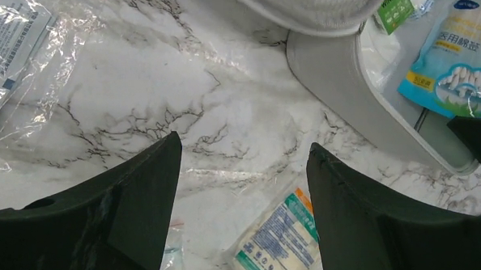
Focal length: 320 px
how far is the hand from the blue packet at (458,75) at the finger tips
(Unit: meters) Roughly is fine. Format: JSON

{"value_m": 0.30}

